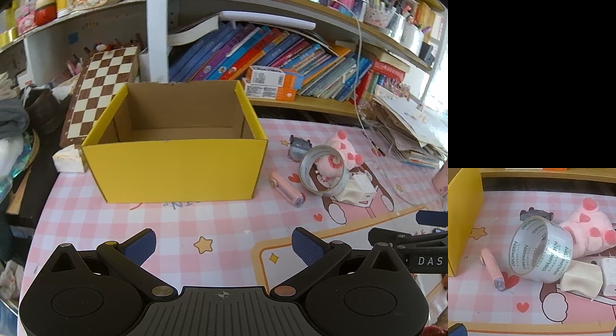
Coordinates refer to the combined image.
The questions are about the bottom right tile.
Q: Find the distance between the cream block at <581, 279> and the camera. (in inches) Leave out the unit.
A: 11.1
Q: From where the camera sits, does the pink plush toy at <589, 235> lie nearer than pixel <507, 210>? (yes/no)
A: yes
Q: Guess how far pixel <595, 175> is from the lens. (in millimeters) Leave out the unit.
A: 496
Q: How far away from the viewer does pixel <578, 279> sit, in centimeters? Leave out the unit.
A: 28.3
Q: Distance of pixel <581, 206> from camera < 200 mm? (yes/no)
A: no
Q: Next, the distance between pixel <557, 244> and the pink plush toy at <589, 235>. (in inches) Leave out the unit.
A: 2.8
